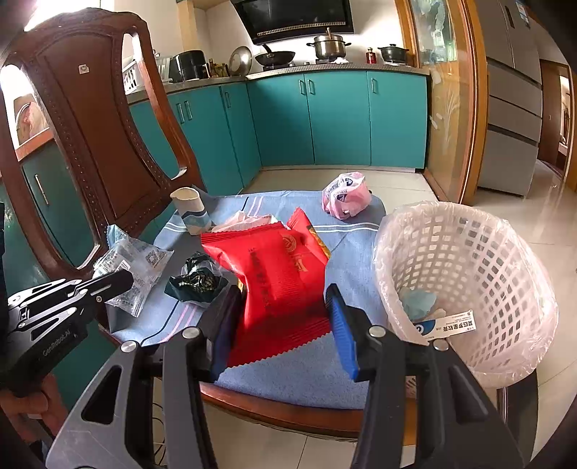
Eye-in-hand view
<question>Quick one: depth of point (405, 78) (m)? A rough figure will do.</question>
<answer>Its depth is about 1.05 m.</answer>
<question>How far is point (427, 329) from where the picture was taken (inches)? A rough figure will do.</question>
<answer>Approximately 12 in.</answer>
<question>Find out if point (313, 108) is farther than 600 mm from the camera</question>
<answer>Yes.</answer>
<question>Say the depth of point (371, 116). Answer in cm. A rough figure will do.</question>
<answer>Point (371, 116) sits about 131 cm away.</answer>
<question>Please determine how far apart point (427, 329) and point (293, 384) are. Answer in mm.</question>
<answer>Around 274 mm.</answer>
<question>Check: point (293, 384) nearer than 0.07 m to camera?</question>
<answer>No.</answer>
